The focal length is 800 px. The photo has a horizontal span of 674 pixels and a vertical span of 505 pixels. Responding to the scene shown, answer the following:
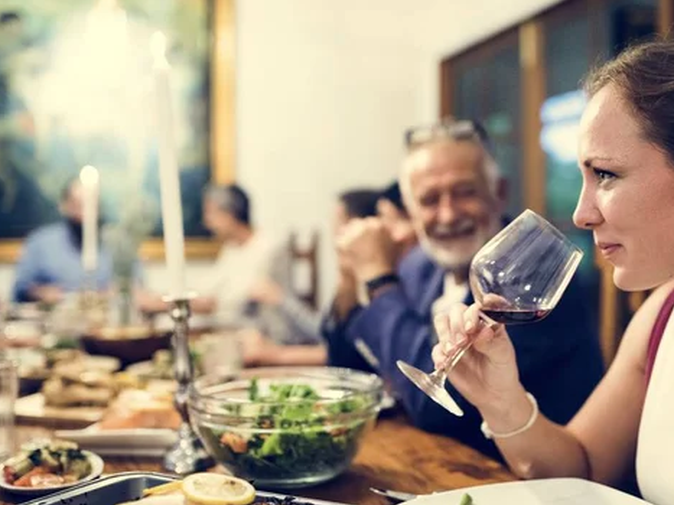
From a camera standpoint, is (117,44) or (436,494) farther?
(117,44)

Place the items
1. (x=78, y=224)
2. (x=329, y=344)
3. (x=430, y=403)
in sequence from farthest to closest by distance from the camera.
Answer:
1. (x=78, y=224)
2. (x=329, y=344)
3. (x=430, y=403)

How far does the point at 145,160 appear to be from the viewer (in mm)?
5066

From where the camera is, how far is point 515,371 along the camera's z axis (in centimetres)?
117

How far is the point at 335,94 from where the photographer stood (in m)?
5.53

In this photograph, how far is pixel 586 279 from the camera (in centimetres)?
399

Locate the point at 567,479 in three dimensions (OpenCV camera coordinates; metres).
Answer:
(0.31, 0.30, 1.04)

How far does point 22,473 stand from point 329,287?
14.7 feet

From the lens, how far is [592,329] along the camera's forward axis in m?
1.72

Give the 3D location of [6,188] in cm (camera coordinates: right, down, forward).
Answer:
(-194, -38, 478)

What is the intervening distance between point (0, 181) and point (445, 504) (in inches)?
174

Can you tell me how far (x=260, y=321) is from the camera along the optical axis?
3460 mm

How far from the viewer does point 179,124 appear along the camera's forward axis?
513 centimetres

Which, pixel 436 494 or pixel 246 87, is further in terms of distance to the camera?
pixel 246 87

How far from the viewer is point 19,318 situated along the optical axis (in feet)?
10.3

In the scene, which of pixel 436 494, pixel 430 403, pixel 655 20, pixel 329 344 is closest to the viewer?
pixel 436 494

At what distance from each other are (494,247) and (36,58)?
14.6 feet

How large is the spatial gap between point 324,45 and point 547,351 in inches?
167

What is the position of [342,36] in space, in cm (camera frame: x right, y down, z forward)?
(4, -150, 555)

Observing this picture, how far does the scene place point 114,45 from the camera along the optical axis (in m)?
5.00

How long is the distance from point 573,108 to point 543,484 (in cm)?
334

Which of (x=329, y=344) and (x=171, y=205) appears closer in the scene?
(x=171, y=205)

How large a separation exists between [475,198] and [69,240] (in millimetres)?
3320
